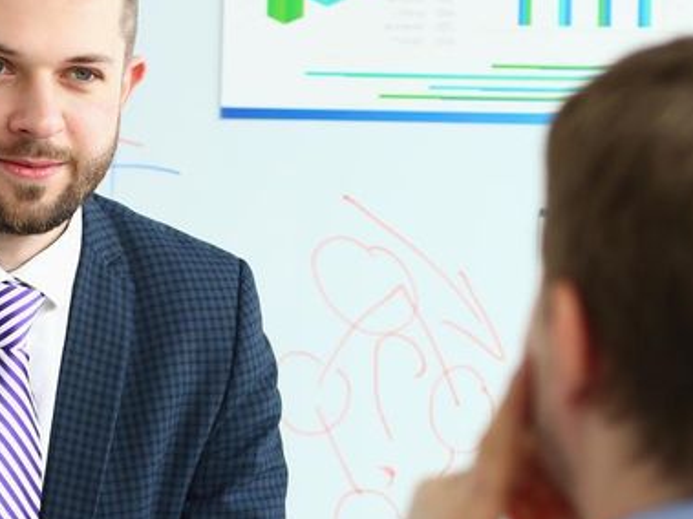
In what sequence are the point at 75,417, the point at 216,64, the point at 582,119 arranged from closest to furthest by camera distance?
the point at 582,119
the point at 75,417
the point at 216,64

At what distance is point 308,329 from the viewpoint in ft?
8.17

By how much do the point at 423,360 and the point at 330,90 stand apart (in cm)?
40

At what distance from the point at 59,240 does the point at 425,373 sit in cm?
79

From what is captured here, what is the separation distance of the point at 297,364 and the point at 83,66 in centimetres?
79

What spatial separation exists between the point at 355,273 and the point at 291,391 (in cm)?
19

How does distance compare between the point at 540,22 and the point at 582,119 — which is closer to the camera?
the point at 582,119

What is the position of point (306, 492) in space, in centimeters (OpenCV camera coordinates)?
(-6, 33, 250)

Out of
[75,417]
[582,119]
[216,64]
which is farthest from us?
[216,64]

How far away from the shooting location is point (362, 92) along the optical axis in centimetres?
247

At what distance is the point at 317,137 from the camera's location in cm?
247

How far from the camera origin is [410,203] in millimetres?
2491

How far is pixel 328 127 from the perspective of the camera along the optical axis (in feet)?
8.10

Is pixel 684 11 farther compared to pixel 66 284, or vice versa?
pixel 684 11

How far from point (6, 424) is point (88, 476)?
0.10 meters

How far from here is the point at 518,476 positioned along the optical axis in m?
1.02

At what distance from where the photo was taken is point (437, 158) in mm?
2490

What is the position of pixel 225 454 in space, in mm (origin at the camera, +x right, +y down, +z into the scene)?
(-124, 201, 1851)

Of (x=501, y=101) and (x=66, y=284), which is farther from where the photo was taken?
(x=501, y=101)

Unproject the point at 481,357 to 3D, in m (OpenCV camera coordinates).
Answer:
(0.19, 0.14, 2.50)

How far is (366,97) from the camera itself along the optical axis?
247 cm

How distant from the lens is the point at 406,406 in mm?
2500

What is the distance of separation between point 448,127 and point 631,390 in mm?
1659
